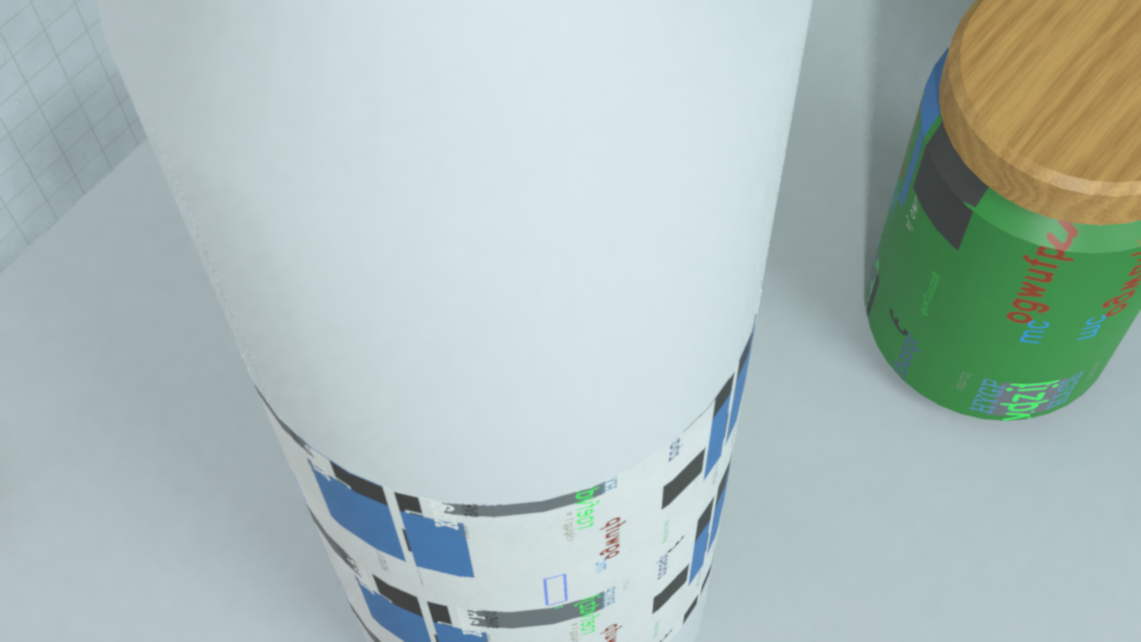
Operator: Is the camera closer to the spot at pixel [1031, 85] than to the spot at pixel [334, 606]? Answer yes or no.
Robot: yes
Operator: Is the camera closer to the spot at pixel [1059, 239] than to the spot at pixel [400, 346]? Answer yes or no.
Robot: no
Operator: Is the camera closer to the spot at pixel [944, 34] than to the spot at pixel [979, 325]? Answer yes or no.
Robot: no
